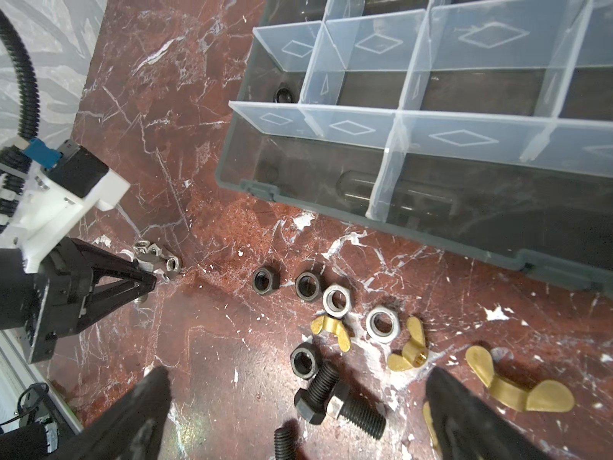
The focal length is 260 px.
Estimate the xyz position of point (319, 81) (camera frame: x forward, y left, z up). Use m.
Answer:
(0.209, -0.010, 0.111)

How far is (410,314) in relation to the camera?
19.7cm

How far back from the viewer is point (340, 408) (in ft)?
0.608

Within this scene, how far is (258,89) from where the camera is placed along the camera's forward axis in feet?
0.821

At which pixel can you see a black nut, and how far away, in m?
(284, 94), 0.259 m

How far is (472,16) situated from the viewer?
15.9 centimetres

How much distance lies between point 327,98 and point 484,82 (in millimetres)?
116

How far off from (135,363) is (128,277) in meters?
0.138

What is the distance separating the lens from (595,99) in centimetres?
17.0

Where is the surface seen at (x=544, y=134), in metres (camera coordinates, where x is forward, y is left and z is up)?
(0.138, -0.120, 0.045)

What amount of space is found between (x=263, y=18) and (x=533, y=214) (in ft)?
0.857

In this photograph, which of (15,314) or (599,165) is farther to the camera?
(15,314)

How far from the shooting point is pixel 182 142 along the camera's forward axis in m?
0.338

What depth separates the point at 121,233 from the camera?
1.216 ft

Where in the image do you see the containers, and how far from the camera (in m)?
(454, 131), 0.159 m

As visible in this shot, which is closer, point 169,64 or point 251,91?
point 251,91

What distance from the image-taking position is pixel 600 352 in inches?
6.07

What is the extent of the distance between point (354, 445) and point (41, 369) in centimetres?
53.9

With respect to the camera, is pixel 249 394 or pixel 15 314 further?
pixel 249 394
